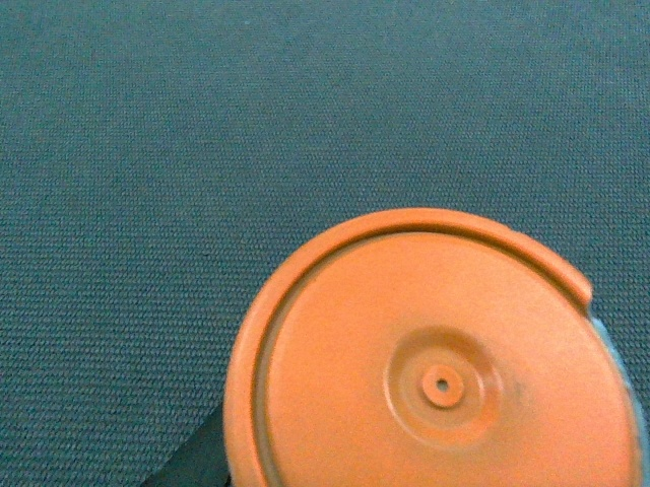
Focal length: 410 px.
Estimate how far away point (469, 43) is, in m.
0.197
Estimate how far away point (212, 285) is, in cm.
13.7
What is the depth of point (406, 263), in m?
0.066
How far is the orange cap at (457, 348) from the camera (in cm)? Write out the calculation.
Actual span ≈ 5.7 cm
Edge pixels: (234, 348), (605, 348)
Span in the image = 605 − 234 = 371 px
Distance = focal length × actual span ÷ span in the image = 410 × 5.7 ÷ 371 = 6.3 cm
